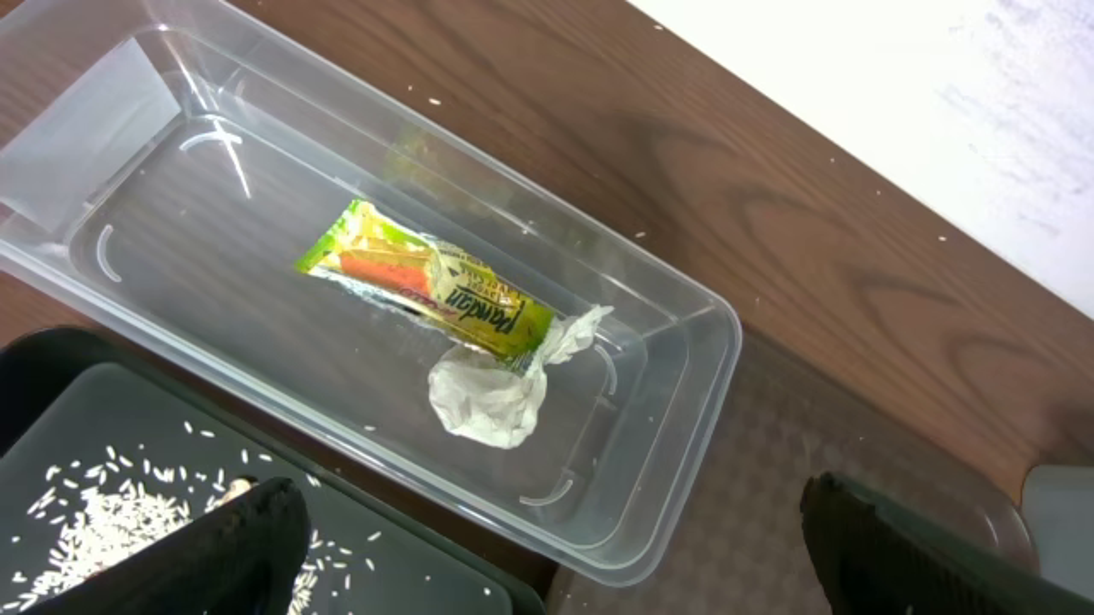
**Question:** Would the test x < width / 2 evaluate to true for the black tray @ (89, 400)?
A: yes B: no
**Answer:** A

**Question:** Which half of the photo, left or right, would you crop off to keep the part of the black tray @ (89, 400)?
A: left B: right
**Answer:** B

